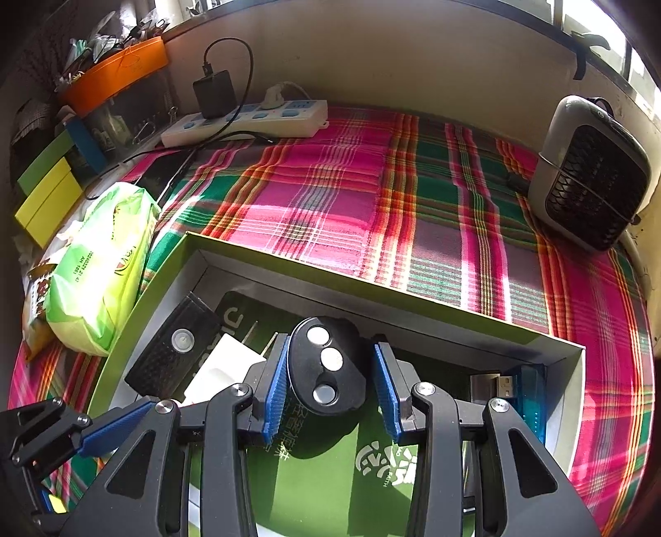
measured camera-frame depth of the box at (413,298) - 106mm.
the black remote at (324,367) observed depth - 105mm.
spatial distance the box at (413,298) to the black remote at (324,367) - 48mm.
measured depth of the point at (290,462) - 98mm.
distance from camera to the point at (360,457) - 98mm.
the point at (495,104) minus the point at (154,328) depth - 109mm.
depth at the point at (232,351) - 112mm.
